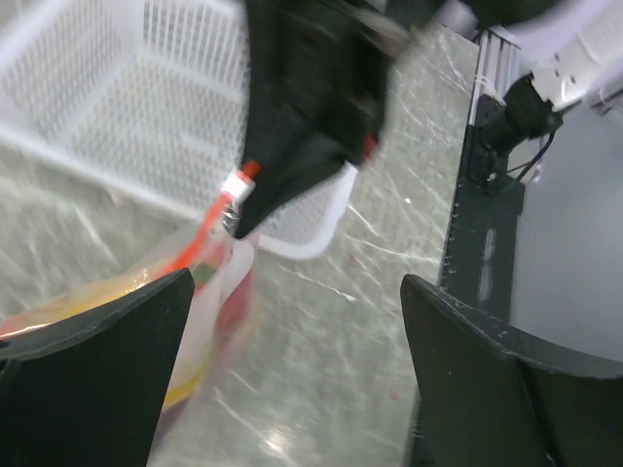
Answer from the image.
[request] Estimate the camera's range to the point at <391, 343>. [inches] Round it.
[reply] 19 in
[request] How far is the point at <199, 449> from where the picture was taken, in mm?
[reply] 371 mm
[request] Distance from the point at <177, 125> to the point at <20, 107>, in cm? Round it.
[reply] 16 cm
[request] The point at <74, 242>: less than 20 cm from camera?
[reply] No
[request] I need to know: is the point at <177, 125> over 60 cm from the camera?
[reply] No
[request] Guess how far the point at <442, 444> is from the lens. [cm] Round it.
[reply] 10 cm
